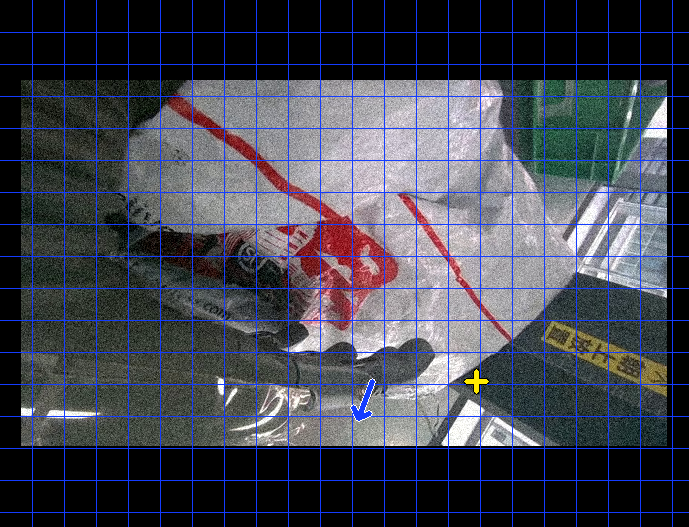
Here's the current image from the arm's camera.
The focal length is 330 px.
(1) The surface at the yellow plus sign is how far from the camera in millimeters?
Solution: About 280 millimetres
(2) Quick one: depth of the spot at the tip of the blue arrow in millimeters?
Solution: About 386 millimetres
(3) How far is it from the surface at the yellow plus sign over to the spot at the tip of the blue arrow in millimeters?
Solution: About 164 millimetres
